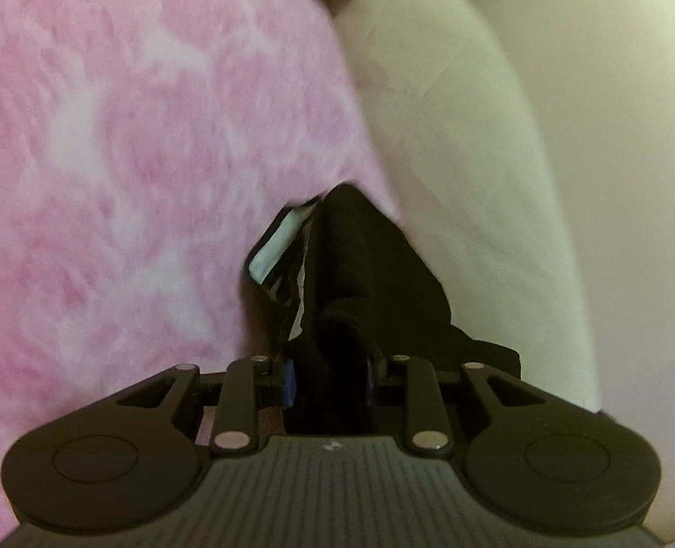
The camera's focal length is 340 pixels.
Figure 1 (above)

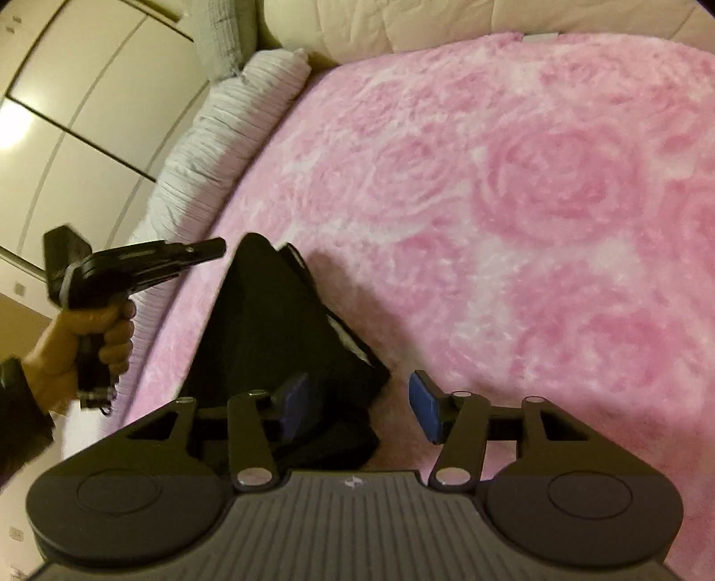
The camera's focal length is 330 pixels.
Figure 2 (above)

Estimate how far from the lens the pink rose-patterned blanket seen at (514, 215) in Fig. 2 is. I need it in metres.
~0.175 metres
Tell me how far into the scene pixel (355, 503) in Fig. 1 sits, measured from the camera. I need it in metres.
~0.046 metres
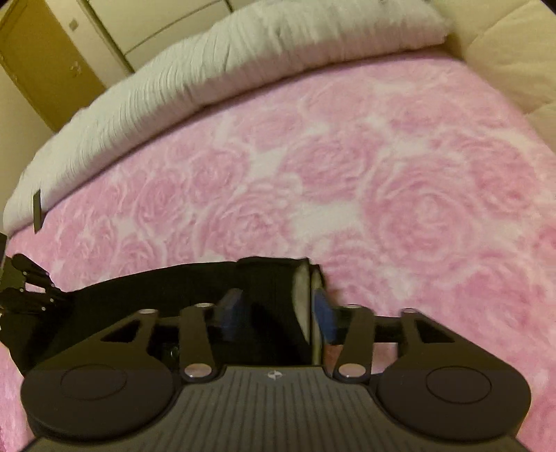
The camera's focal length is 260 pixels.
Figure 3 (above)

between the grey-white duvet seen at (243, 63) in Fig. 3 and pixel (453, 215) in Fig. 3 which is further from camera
the grey-white duvet seen at (243, 63) in Fig. 3
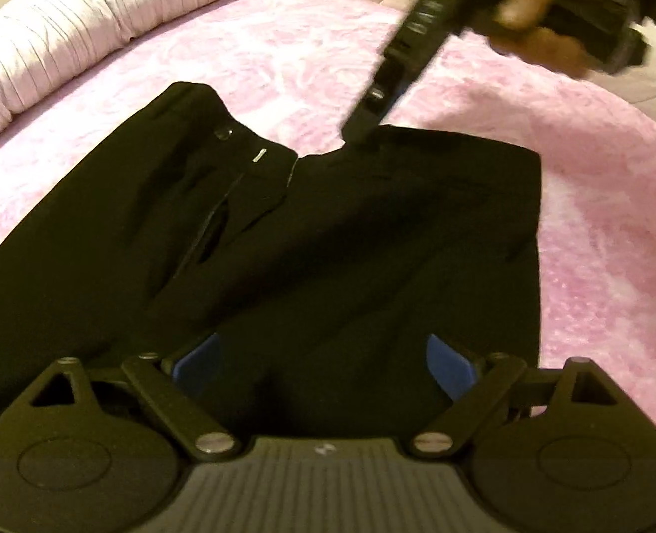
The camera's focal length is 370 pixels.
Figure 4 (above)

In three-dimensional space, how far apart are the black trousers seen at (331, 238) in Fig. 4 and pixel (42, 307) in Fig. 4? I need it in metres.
~0.203 metres
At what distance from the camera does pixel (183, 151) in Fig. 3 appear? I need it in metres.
~0.472 metres
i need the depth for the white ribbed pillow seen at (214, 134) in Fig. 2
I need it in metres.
~0.590 metres
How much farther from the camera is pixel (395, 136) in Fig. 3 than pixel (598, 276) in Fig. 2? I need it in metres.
0.166 metres
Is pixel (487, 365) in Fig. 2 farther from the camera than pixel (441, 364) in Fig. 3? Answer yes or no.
yes
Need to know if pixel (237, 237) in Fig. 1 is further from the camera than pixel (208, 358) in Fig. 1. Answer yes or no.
yes
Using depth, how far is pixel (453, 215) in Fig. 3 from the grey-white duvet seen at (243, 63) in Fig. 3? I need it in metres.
~0.466 metres
